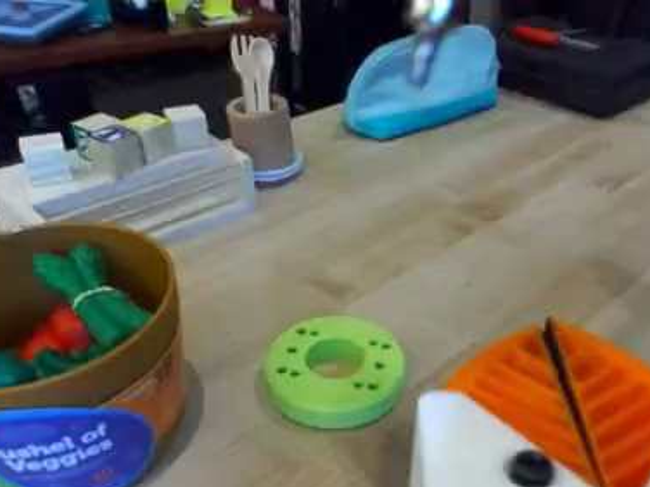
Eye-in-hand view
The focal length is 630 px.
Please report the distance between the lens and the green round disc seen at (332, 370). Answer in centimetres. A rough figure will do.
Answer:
~41 cm.
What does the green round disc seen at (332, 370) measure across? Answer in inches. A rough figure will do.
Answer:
~3 in.
